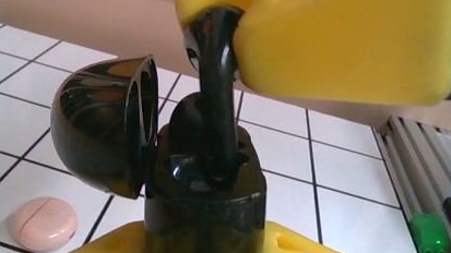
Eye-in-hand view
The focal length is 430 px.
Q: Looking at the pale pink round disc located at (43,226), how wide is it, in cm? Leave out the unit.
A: 5.2
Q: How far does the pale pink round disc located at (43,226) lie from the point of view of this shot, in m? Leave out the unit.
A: 0.332
